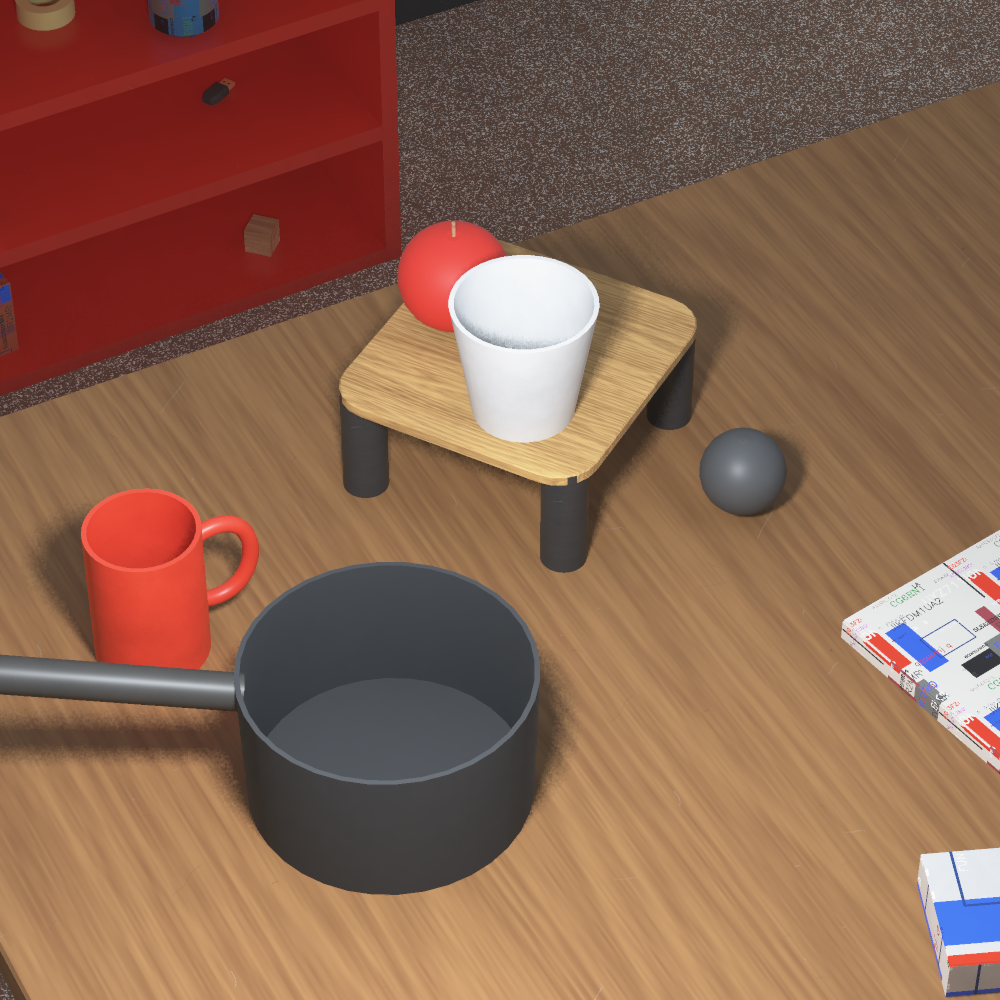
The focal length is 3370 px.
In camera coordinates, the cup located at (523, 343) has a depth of 7 ft.
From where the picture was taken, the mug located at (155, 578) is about 6 ft away.
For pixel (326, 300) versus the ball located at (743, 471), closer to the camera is the ball located at (743, 471).
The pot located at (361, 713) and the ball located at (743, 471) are 1 ft apart.
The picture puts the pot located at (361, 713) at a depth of 6 ft.
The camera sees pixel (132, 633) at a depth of 6 ft.
